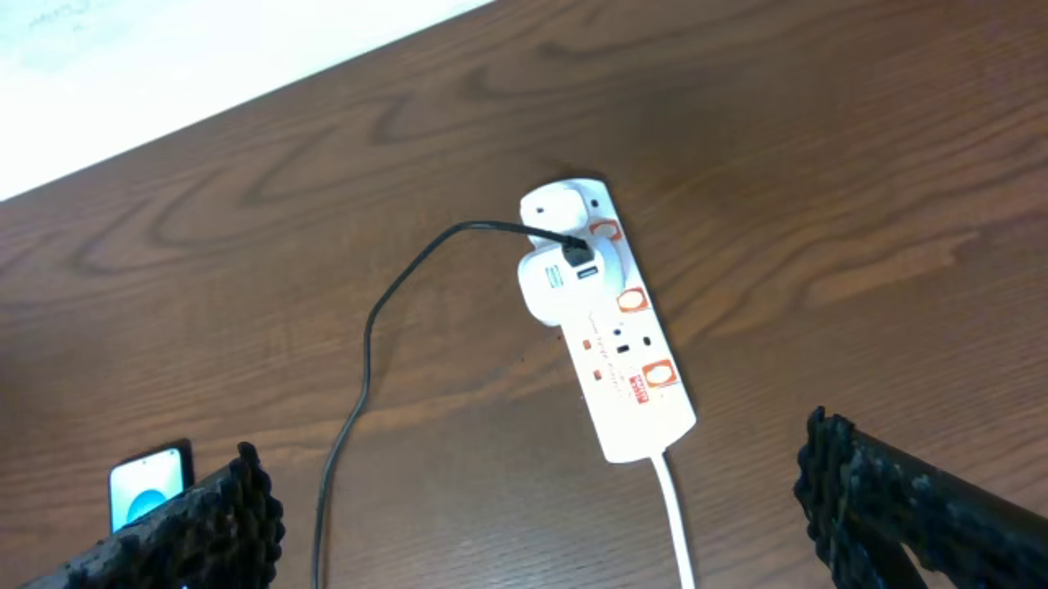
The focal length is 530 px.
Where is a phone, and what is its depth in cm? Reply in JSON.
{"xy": [151, 476], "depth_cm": 43.5}
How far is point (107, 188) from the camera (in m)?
0.533
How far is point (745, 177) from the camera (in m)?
0.401
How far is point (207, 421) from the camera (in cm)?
44.6
